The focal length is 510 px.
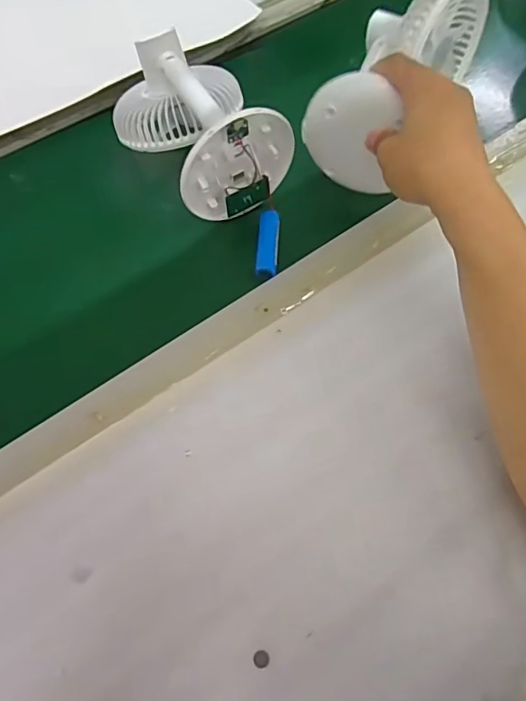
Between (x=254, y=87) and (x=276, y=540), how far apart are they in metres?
0.747

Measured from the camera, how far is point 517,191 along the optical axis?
483 mm

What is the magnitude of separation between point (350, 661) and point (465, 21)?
0.565 meters

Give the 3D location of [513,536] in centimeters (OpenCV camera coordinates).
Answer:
(17.0, 12.6, 34.9)

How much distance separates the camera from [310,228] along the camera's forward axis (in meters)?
0.533

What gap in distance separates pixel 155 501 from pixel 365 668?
16.8cm

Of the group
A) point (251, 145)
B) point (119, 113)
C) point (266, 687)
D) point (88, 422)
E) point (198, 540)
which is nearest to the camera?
point (266, 687)

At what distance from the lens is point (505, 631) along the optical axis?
0.318 meters

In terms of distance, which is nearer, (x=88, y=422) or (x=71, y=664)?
(x=71, y=664)

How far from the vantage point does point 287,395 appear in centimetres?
39.7

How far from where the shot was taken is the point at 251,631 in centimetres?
32.4

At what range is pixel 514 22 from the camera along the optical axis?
2.291ft

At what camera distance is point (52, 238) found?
1.868 feet

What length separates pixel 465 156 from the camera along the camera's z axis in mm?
321

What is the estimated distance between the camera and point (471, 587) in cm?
33.0

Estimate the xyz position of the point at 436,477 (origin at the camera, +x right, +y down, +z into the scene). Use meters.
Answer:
(0.124, 0.090, 0.367)

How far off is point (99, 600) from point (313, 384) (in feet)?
0.686

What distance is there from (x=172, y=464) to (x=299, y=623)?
133 millimetres

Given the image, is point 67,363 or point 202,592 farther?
point 67,363

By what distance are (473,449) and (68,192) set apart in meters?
0.494

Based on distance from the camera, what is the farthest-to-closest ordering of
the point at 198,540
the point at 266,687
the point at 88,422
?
the point at 88,422 > the point at 198,540 > the point at 266,687

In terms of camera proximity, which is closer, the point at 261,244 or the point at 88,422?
the point at 88,422

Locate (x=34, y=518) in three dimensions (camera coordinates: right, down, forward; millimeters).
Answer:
(-149, 110, 335)
